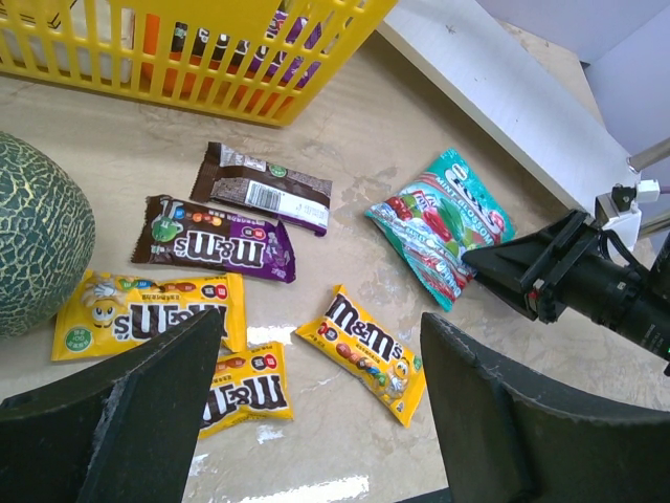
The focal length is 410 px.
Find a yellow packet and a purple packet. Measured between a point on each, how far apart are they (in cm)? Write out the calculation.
Yellow packet: pixel (348, 334), depth ≈ 35.5 cm
Purple packet: pixel (190, 235), depth ≈ 32.6 cm
Difference across the image ≈ 15.3 cm
Depth difference = 35.5 - 32.6 = 2.9 cm
Distance = sqrt(difference across the image^2 + depth difference^2) = sqrt(15.3^2 + 2.9^2) = 15.6 cm
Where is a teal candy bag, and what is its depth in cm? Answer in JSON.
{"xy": [445, 215], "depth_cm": 44.7}
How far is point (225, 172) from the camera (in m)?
0.367
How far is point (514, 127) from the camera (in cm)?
50.8
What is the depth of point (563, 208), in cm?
61.2
